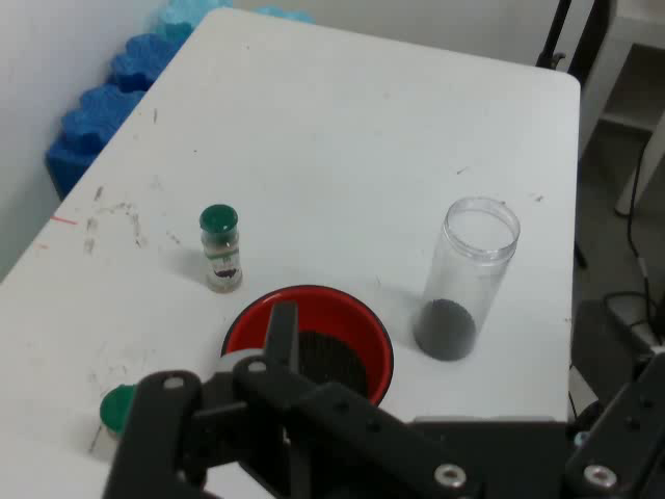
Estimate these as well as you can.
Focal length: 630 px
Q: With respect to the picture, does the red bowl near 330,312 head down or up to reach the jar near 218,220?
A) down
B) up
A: B) up
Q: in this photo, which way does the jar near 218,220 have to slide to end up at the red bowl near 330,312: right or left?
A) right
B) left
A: A) right
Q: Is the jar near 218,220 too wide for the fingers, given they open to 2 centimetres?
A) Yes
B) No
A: A) Yes
